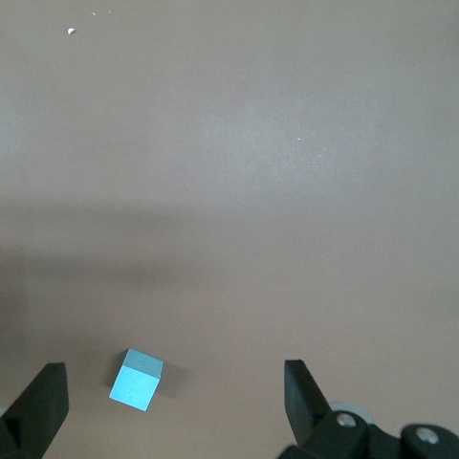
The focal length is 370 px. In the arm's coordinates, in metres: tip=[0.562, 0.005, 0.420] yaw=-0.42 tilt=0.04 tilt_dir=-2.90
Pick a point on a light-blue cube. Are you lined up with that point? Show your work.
Light-blue cube: at (138, 378)
Where the gripper would land: (200, 230)
Error right in the image ≈ -0.095 m
Error up in the image ≈ -0.218 m
Image right, in the arm's axes = (cos(yaw), sin(yaw)) = (cos(-0.42), sin(-0.42)) = (0.913, -0.408)
Image up, in the arm's axes = (-sin(yaw), cos(yaw)) = (0.408, 0.913)
Move = error right × image right + error up × image up = -0.095 × (0.913, -0.408) + (-0.218) × (0.408, 0.913) = (-0.176, -0.160) m
New position = tip + move = (0.562, 0.005) + (-0.176, -0.160) = (0.386, -0.155) m
Distance to move = √((-0.176)² + (-0.160)²) = 0.238 m
Lined up (within 0.02 m)? 0.238 ≥ 0.02, so no
